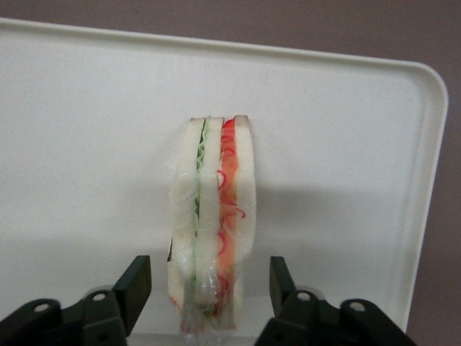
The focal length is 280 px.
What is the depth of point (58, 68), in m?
0.209
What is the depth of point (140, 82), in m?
0.214
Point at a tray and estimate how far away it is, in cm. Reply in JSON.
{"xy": [86, 130], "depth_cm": 21.7}
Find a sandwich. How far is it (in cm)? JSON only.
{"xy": [212, 215], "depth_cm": 15.7}
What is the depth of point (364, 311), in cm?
9.9
